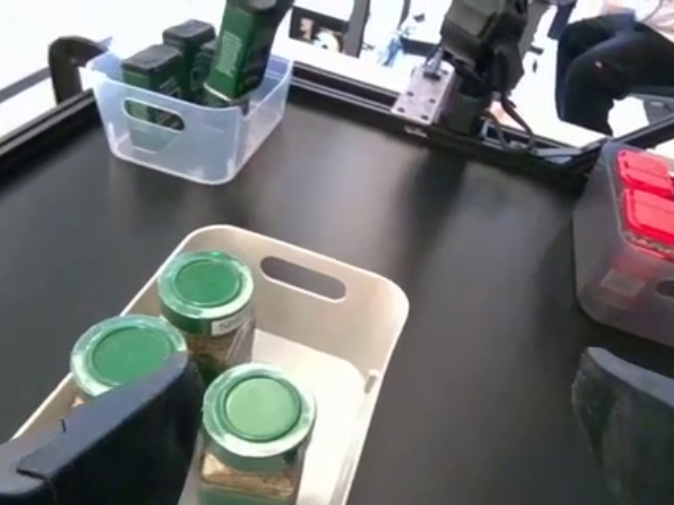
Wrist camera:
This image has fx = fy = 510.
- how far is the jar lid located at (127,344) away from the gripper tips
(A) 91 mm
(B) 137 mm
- B
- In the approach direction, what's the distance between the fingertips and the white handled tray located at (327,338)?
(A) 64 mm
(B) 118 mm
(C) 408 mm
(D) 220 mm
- D
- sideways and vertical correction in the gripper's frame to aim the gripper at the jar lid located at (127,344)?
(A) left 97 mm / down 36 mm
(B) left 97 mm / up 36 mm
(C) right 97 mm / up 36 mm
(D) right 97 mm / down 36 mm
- A
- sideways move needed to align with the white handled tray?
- Left 20 mm
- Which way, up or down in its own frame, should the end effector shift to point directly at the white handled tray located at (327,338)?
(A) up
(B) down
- B
